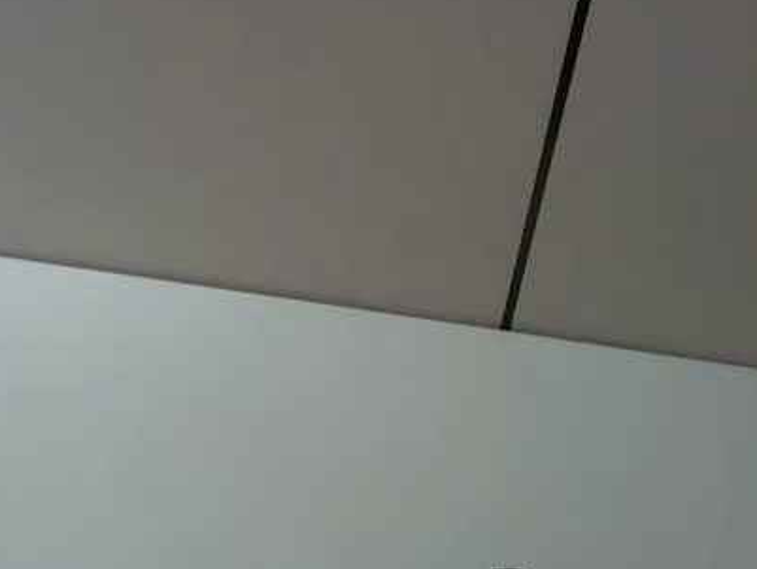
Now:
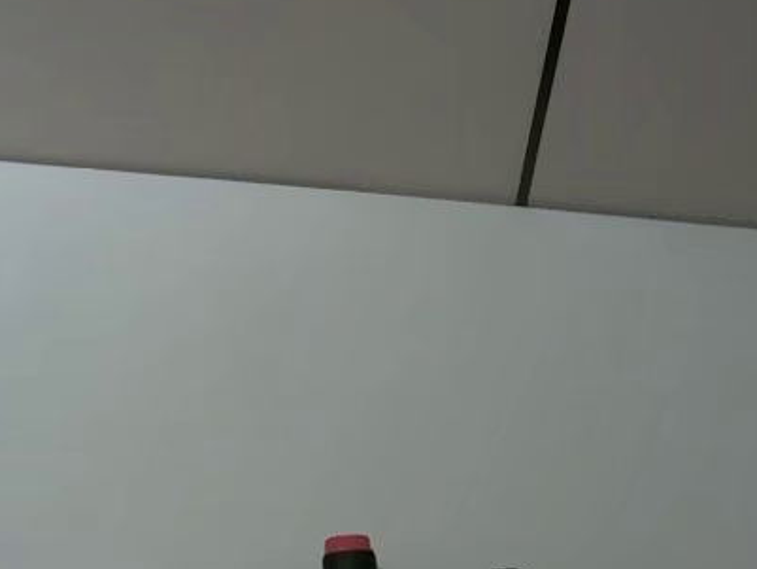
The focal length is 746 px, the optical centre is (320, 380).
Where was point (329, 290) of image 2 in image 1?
[336, 396]
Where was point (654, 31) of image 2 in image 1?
[617, 198]
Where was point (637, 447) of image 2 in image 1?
[593, 550]
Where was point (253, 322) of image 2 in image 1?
[270, 422]
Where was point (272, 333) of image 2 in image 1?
[286, 433]
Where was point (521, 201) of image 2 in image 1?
[506, 325]
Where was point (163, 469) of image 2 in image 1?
[188, 551]
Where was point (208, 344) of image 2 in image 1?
[230, 440]
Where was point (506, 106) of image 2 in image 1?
[494, 247]
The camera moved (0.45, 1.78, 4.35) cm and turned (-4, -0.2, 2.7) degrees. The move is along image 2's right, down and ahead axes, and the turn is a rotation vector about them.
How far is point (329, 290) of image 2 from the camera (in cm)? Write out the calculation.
Match in image 1: (336, 396)
Lens distortion: small
Without the rotation = (336, 396) rotated by (4, 0.2, -2.7) degrees = (338, 343)
Shift in y = 343 − 290 = 53 px
Pixels from centre = 343 − 380 = -37 px
Depth = (focal length × move down − pixels from centre × move ahead) / shift = (746 × 1.78 − (-37) × 4.35) / 53 = (1327.88 − (-160.95)) / 53 = 1488.83 / 53 = 28.1 cm
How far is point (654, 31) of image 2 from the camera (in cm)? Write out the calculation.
Match in image 1: (617, 198)
Lens distortion: small
Without the rotation = (617, 198) rotated by (4, 0.2, -2.7) degrees = (616, 127)
Shift in y = 127 − 31 = 96 px
Pixels from centre = 127 − 380 = -253 px
Depth = (focal length × move down − pixels from centre × move ahead) / shift = (746 × 1.78 − (-253) × 4.35) / 96 = (1327.88 − (-1100.55)) / 96 = 2428.43 / 96 = 25.3 cm
